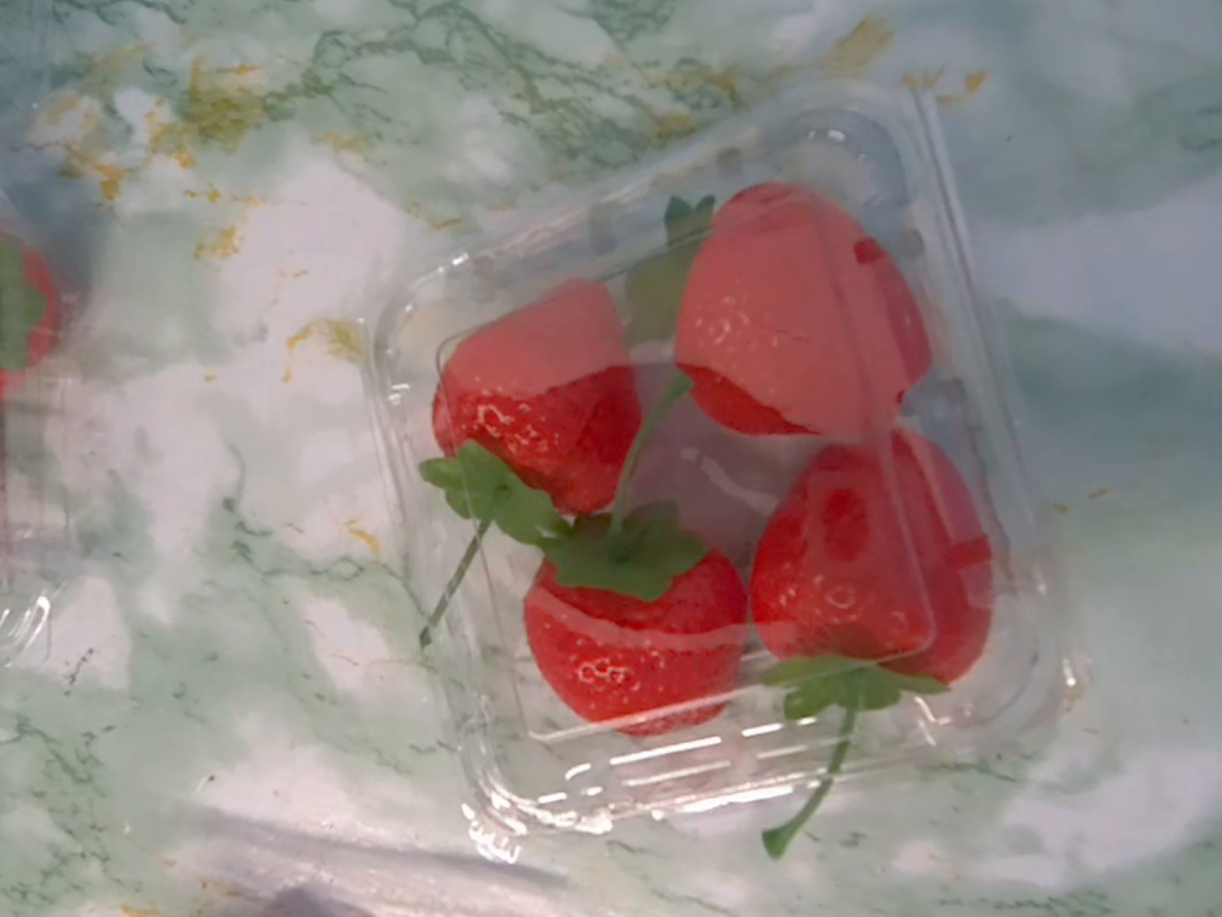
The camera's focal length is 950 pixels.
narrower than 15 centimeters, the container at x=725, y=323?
yes
